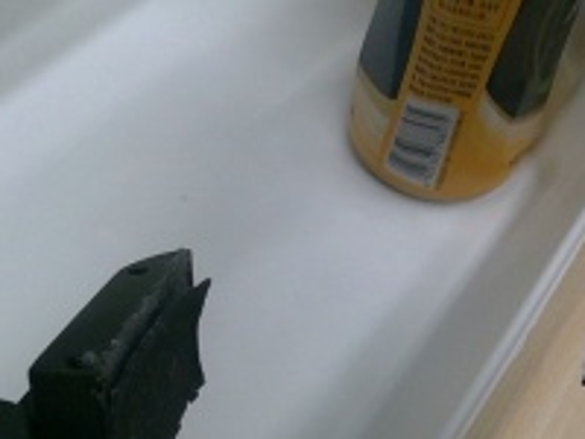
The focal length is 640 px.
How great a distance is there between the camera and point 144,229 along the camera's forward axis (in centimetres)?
20.1

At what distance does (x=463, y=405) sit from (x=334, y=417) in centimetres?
3.6

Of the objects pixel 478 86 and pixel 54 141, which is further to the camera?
pixel 54 141

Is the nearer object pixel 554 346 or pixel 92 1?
pixel 554 346

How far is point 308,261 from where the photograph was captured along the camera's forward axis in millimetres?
195

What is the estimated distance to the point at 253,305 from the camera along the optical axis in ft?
0.617

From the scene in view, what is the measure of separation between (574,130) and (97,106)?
15.8 centimetres

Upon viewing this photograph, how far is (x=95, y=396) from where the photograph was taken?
0.068 metres

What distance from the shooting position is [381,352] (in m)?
0.180

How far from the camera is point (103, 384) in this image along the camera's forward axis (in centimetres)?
6.8

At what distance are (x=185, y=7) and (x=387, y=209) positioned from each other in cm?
11.6

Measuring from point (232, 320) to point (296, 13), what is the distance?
12.8 centimetres

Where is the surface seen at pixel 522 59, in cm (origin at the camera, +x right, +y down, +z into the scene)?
(5.7, -4.0, 15.6)

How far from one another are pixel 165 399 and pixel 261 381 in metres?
0.096

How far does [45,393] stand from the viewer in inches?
2.71

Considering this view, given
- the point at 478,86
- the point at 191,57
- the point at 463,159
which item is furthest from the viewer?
the point at 191,57

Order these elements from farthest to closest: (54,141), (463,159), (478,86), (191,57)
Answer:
(191,57) → (54,141) → (463,159) → (478,86)

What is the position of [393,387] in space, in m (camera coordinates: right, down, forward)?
(0.028, 0.047, 0.173)

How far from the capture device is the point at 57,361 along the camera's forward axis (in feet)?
0.230

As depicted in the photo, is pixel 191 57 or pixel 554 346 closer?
pixel 554 346

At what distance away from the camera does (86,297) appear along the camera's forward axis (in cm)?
18.9

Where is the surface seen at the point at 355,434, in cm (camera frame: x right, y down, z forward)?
(1.7, 5.7, 16.6)

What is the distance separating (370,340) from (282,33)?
125 millimetres
